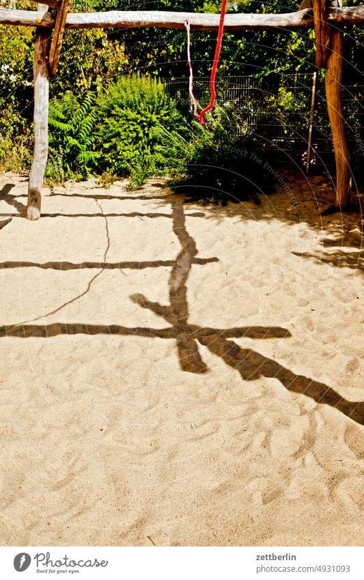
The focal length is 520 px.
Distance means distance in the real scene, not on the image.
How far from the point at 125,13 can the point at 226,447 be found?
570 cm

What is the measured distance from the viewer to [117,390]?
396 centimetres

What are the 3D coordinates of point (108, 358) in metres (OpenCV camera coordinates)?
(-0.62, 0.58, 4.37)

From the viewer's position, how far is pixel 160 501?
290cm

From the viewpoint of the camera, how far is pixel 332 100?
7195mm

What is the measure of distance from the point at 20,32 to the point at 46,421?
932cm

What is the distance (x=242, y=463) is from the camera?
3.17 m

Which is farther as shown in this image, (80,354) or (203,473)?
(80,354)

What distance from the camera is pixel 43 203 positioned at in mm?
8562

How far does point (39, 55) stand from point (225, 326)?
4900mm

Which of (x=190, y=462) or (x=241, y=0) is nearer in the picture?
(x=190, y=462)

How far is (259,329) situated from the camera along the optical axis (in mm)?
4789

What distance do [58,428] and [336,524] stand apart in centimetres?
185

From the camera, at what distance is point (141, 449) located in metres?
3.33

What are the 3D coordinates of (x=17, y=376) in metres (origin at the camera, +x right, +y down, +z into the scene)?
(-1.30, 0.68, 4.10)

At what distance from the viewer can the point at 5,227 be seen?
7.45 m

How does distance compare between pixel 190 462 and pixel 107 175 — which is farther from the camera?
pixel 107 175

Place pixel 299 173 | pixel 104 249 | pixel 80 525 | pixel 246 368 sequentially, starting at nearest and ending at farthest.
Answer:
pixel 80 525 < pixel 246 368 < pixel 104 249 < pixel 299 173

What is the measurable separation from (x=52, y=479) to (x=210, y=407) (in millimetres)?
1218

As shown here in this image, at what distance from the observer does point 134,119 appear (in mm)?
9742

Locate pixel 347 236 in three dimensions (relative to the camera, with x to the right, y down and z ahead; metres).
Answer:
(2.24, -0.72, 7.02)

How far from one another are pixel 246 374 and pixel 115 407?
1085mm

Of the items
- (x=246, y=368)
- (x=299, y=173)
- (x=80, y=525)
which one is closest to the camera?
(x=80, y=525)
